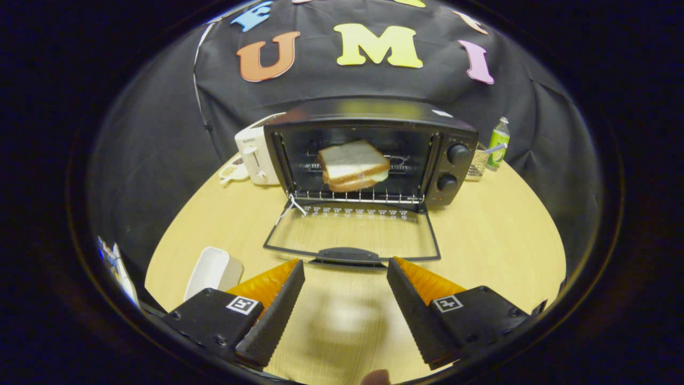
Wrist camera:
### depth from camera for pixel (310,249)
Around 10.3 in.

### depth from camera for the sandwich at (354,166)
Around 10.3 in.

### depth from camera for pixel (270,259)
Around 9.7 in.

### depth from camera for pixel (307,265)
Around 9.5 in.

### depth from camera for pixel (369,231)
Around 11.3 in.

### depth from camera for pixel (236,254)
Around 9.8 in.

